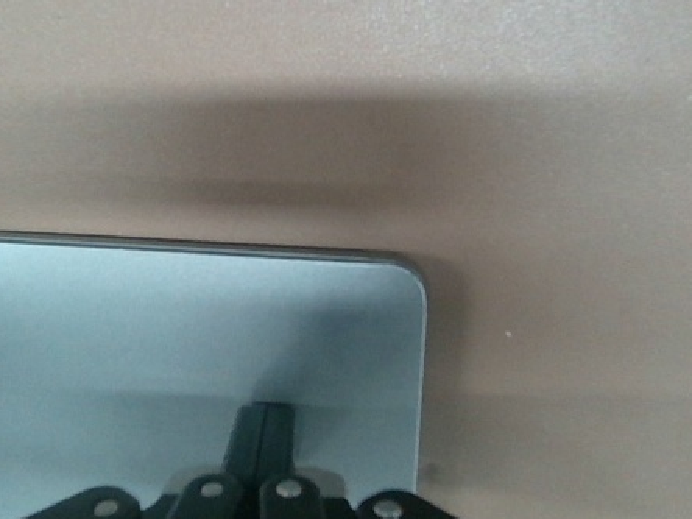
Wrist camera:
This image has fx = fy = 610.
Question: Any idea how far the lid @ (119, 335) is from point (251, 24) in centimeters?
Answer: Estimated: 8.9 cm.

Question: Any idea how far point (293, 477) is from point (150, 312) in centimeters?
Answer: Estimated: 6.3 cm.

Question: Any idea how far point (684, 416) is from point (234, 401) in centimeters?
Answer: Estimated: 11.7 cm.

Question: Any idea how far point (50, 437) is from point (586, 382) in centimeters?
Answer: Estimated: 15.1 cm.

